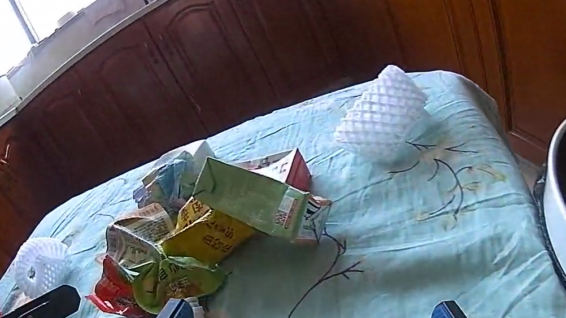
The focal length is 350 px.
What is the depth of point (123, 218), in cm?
28.2
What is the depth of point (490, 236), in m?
0.182
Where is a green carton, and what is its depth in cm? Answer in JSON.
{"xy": [272, 207], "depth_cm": 21.8}
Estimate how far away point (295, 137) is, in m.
0.377
